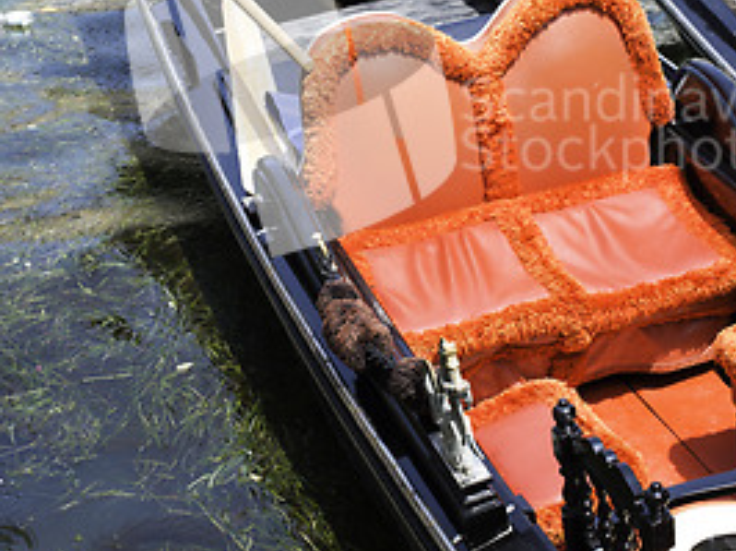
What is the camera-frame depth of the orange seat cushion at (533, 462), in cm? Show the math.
Edge pixels: (471, 412), (562, 535)
Real size across the view ≈ 22.5 cm
Apparent size = √((562 − 471)² + (535 − 412)²) = 153 px
Focal length ≈ 1640 px
Depth = focal length × real size ÷ apparent size = 1640 × 22.5 ÷ 153 = 241.2 cm
